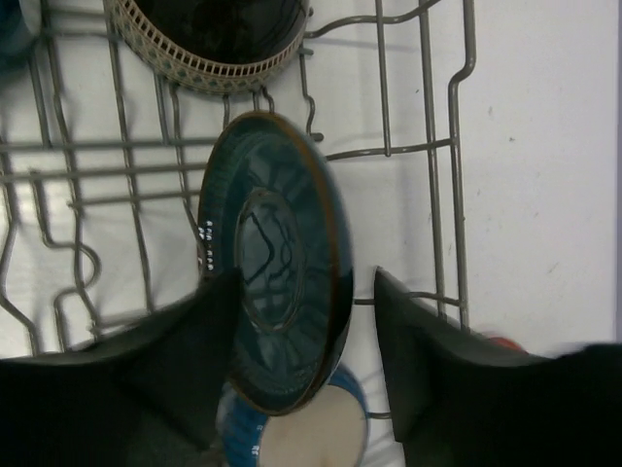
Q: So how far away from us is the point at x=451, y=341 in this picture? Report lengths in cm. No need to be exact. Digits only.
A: 8
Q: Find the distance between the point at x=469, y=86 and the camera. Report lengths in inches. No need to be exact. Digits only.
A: 13
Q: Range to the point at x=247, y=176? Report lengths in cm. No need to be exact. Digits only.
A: 17
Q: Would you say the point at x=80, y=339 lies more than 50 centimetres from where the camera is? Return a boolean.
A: False
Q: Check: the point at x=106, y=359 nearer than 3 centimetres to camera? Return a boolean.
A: False
